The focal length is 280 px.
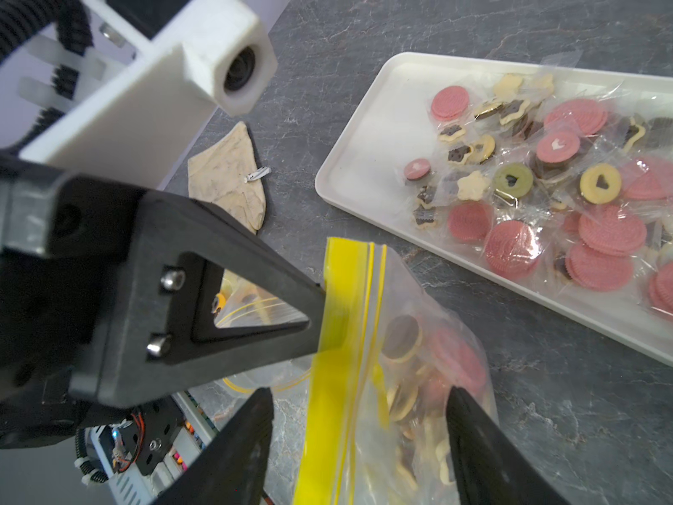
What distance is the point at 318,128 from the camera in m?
0.440

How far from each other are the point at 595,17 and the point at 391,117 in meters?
0.254

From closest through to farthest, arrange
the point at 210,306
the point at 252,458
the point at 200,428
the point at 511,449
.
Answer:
the point at 511,449, the point at 252,458, the point at 210,306, the point at 200,428

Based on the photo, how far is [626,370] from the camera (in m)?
0.202

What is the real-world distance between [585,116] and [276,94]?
1.526 ft

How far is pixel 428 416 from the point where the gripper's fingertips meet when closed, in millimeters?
74

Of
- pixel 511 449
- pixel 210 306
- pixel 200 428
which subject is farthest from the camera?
pixel 200 428

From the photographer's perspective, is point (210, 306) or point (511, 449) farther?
point (210, 306)

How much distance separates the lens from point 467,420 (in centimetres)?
7.4

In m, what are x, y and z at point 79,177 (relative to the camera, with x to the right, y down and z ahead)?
(-0.062, -0.017, 0.073)

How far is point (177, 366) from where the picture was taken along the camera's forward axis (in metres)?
0.095

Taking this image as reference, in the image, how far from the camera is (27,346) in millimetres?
79

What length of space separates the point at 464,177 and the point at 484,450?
0.837 ft

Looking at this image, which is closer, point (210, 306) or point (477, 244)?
point (210, 306)

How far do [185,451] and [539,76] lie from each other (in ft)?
1.844

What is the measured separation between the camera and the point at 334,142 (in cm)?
41.5

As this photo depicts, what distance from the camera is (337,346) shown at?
11.0 cm

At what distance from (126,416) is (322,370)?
0.417m

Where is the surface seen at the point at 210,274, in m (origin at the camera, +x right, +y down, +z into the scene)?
(-0.046, 0.008, 0.110)

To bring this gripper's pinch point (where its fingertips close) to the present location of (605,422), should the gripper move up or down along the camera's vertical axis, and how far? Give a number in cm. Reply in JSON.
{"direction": "down", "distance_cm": 7.1}

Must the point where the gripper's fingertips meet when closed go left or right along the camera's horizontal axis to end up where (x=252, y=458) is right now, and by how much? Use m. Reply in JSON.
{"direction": "left", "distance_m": 0.031}

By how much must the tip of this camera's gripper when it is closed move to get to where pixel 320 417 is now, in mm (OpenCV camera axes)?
(-13, 8, 10)

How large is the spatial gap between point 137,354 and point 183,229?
0.037 m

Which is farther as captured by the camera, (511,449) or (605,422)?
(605,422)

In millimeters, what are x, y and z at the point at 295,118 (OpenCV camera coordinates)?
(-67, -209, 474)

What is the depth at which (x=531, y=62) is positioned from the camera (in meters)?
0.318

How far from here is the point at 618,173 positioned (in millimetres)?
208
